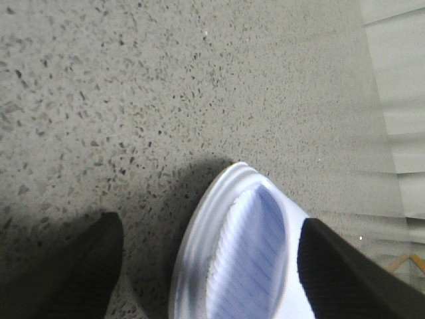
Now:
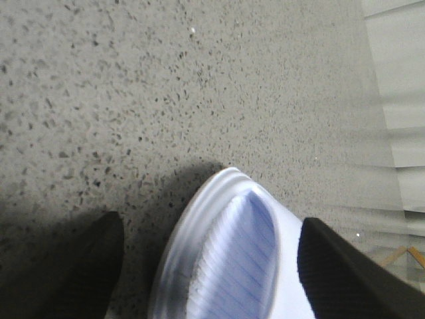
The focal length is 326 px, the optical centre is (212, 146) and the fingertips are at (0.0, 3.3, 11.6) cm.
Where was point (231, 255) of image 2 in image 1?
[242, 247]
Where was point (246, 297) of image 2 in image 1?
[255, 288]
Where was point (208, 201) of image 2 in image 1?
[222, 192]
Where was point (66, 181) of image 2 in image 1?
[96, 168]
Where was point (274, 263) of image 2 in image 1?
[283, 257]
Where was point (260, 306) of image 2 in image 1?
[269, 298]
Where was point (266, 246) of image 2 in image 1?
[274, 241]
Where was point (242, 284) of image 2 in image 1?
[252, 275]
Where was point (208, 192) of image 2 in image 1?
[221, 184]
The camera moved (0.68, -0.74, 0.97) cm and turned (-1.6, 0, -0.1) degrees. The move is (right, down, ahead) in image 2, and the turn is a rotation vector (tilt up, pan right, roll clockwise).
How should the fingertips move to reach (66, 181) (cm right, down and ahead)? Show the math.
In image 1: (96, 168)
Lens distortion: small
Corrected for the turn = (96, 168) rotated by (1.6, 0, 0.1) degrees = (96, 159)
Parallax in x = 96 - 66 = 30 px
Pixels from centre = 96 - 212 = -116 px
Depth = (focal length * move right - pixels from centre * move ahead) / parallax = (326 * 0.68 - (-116) * 0.97) / 30 = (221.68 - (-112.52)) / 30 = 334.2 / 30 = 11.1 cm
Right of the camera = (x - centre x) * depth / focal length = (66 - 212) * 11.1 / 326 = -5.0 cm
Down from the camera = (y - centre y) * depth / focal length = (181 - 146) * 11.1 / 326 = 1.2 cm
Offset = (right, down, depth) - fingertips = (-5.0, 1.2, 11.1) - (0.0, 3.3, 11.6) = (-5.0, -2.1, -0.5) cm
Would the fingertips close on that exact spot? no
